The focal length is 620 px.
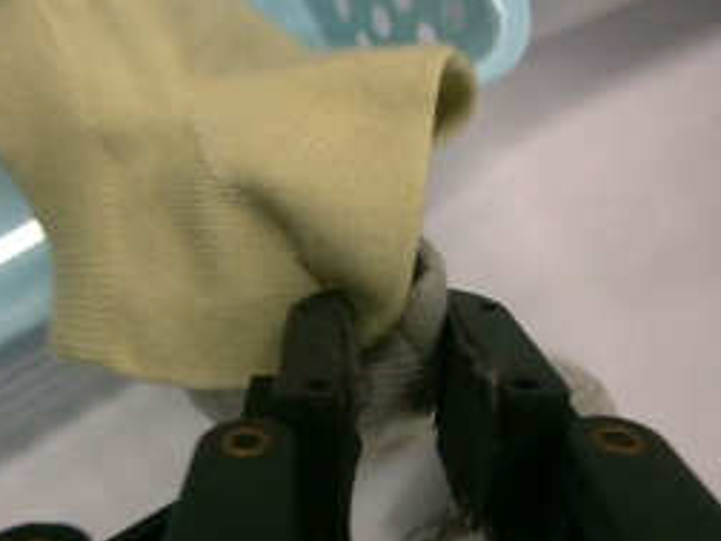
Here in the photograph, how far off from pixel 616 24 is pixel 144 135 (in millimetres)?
244

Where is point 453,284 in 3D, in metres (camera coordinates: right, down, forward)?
(0.035, 0.006, 0.239)

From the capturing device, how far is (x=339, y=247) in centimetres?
9.5

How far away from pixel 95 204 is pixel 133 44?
1.01 inches

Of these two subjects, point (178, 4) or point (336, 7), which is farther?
point (336, 7)

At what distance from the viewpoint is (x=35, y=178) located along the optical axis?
0.098 m

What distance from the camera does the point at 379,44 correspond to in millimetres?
205

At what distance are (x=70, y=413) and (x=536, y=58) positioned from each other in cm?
22.2

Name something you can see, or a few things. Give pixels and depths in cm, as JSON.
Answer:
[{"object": "grey sock", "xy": [419, 330], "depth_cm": 9.8}, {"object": "yellow sock", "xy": [198, 170], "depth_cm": 9.7}]

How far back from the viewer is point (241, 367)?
0.357 ft

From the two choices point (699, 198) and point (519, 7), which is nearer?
point (519, 7)

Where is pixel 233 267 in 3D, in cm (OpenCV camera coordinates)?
(-2.1, 0.0, 10.1)

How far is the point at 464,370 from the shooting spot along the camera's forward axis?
0.087 m

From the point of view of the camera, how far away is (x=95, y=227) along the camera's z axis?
99 millimetres

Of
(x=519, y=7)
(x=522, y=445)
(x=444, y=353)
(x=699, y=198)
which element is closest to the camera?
(x=522, y=445)

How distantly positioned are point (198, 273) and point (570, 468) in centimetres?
6.4

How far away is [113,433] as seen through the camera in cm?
19.7

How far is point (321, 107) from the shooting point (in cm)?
9.7
